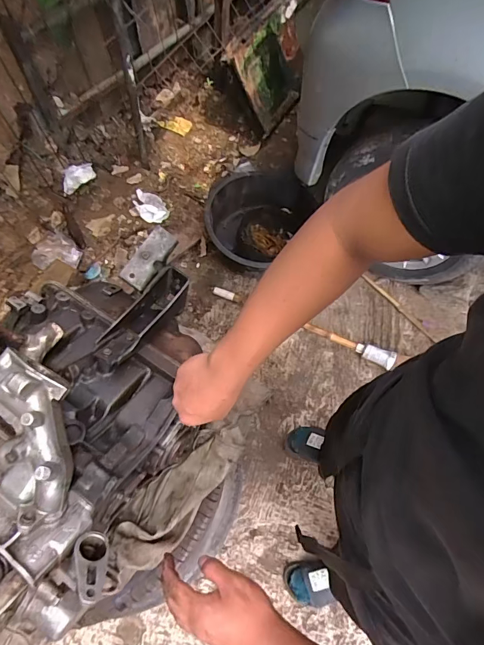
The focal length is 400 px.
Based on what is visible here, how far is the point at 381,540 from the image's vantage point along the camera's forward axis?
1.058 feet

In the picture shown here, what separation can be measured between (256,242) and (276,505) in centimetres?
92.2

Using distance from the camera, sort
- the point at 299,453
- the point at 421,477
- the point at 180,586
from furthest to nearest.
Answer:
1. the point at 299,453
2. the point at 180,586
3. the point at 421,477

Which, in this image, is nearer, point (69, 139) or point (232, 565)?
point (232, 565)

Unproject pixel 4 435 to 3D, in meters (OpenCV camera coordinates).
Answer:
(-0.310, 0.147, 0.520)

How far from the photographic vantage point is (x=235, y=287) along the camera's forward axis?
1.541 meters

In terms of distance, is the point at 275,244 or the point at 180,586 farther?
the point at 275,244

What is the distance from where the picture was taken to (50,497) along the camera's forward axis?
45.3cm

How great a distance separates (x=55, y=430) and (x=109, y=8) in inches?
49.43

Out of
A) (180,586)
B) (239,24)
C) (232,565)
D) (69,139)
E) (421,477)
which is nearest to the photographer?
(421,477)

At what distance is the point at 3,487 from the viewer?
0.452 m

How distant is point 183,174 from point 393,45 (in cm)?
98.3

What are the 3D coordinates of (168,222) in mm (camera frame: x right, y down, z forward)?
(-300, -413, 1640)

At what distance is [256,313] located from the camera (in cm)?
42.6

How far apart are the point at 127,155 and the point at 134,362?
51.07 inches

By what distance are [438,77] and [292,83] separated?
1002mm

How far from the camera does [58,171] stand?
1.473m

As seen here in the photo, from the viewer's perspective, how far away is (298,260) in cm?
39.1

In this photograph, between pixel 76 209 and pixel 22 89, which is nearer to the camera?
pixel 22 89

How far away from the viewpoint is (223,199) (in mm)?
1547

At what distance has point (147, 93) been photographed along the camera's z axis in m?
1.692

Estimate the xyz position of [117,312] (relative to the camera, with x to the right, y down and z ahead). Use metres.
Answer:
(-0.224, -0.019, 0.716)

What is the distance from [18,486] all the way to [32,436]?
0.055 m
